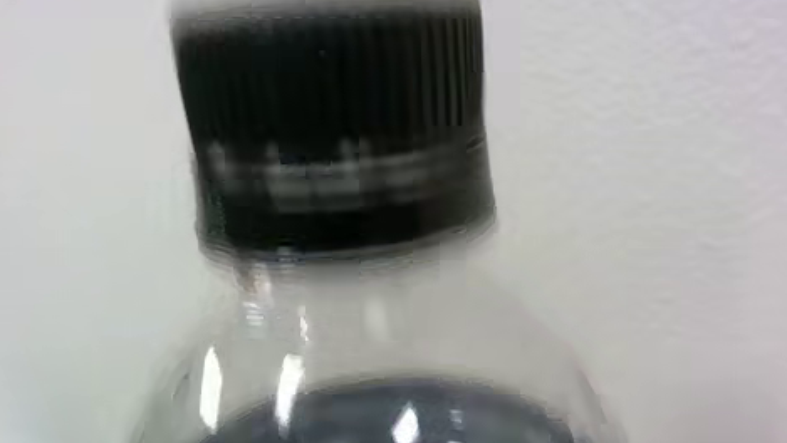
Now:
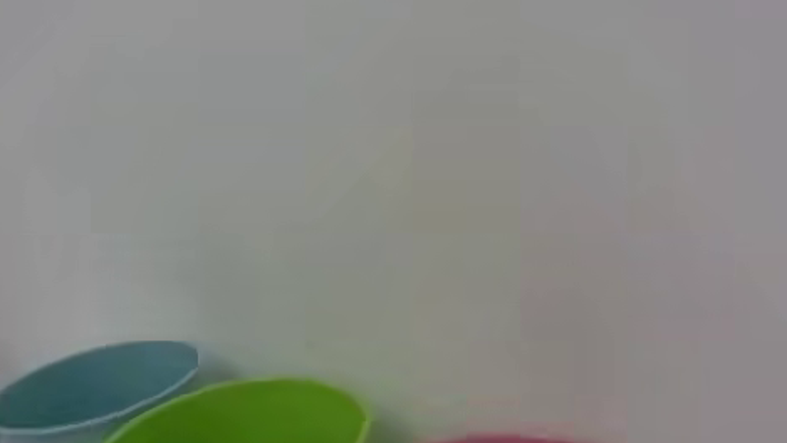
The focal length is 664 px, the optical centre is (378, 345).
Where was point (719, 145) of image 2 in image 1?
out of view
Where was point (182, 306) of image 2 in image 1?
out of view
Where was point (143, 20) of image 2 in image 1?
out of view
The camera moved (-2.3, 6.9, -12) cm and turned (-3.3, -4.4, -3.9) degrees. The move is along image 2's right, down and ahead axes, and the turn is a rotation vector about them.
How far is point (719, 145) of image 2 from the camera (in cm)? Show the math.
Same point in image 1: out of view, so can't triangulate
Depth ≈ 26.3 cm
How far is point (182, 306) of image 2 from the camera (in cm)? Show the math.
Same point in image 1: out of view, so can't triangulate
Depth ≈ 55.9 cm
